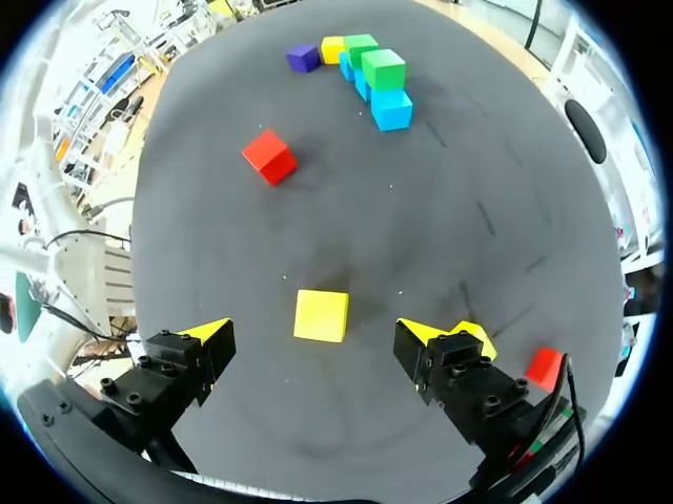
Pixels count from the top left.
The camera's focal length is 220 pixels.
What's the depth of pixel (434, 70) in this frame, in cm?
approx. 18.7 cm

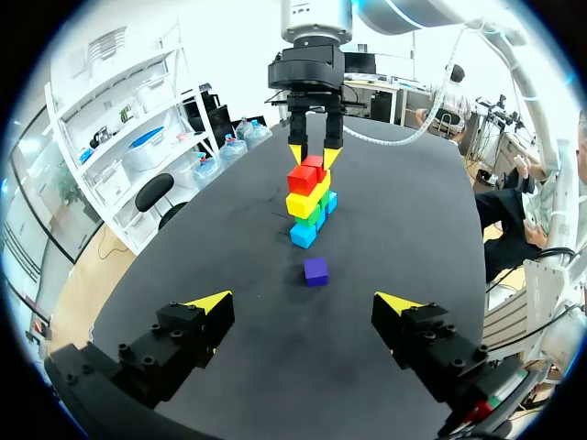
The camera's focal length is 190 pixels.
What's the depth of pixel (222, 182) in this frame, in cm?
approx. 48.0 cm

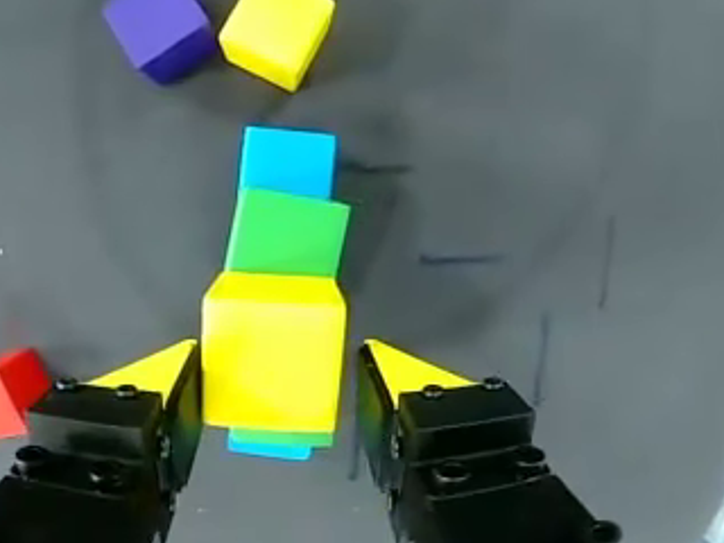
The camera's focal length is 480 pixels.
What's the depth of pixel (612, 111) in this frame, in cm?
approx. 19.3 cm

